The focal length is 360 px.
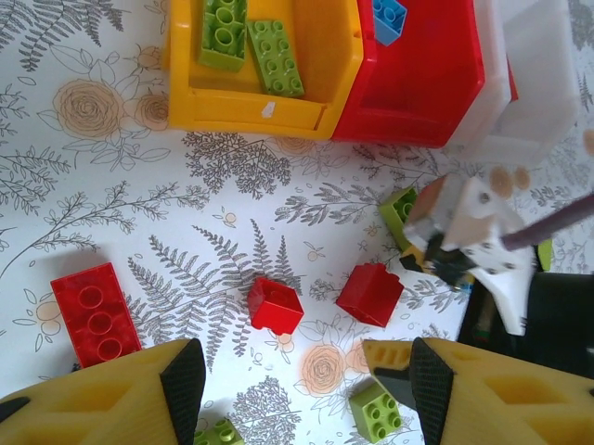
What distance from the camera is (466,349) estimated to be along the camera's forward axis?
0.080 meters

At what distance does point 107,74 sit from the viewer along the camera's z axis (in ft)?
0.792

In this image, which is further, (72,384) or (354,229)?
(354,229)

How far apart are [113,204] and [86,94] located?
0.245ft

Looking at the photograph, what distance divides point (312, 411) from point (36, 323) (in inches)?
7.84

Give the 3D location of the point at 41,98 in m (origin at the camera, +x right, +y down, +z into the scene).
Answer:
(-0.162, -0.078, 0.224)

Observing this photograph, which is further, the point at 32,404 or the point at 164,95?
the point at 164,95

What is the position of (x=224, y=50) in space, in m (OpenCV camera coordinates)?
(-0.054, -0.123, 0.256)

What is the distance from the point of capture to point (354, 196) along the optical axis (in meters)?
0.319

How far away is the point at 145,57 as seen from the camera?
0.253 metres

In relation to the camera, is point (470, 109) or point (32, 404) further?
point (470, 109)

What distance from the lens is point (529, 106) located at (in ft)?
1.286

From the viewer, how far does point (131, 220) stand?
0.783 ft

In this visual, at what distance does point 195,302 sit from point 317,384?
118mm

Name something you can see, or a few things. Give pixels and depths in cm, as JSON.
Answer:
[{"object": "green brick", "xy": [378, 411], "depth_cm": 28.1}]

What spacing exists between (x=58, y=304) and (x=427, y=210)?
0.220 m

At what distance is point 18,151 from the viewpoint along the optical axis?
215 millimetres

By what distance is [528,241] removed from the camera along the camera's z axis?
0.163 metres
